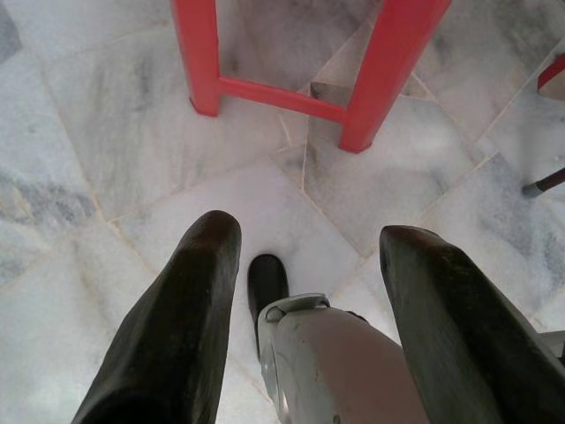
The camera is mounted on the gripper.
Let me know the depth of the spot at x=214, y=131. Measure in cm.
65.2 cm.

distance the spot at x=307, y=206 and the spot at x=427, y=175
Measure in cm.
The distance is about 23.2 cm.

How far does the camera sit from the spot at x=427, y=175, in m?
Approximately 0.668 m.

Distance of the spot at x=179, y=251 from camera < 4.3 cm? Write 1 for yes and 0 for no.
0

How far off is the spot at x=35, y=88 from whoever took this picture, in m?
0.645 m.

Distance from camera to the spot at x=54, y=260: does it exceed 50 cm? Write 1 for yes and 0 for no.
1

